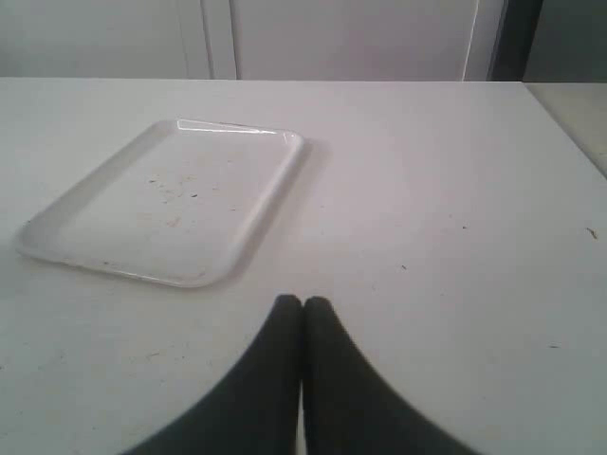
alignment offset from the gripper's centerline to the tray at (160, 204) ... left by 130 millimeters; down by 80 millimeters
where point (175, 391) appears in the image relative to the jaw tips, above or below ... below
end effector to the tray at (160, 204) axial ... 318 millimeters
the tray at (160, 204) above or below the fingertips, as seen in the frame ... above
